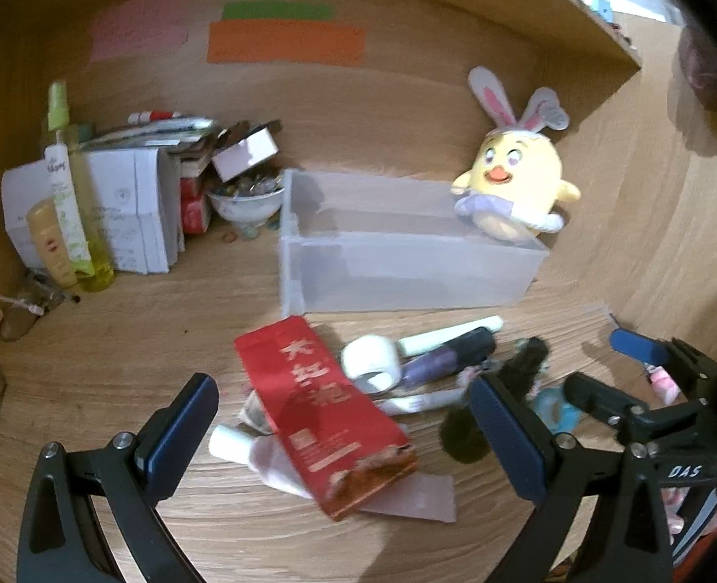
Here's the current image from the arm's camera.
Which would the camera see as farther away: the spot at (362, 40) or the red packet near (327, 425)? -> spot at (362, 40)
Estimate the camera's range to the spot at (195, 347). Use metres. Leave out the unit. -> 0.210
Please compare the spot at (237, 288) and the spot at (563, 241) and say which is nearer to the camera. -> spot at (237, 288)
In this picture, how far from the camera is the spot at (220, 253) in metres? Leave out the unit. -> 0.313
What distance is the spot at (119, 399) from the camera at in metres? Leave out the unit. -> 0.157
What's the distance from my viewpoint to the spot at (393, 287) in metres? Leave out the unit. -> 0.254
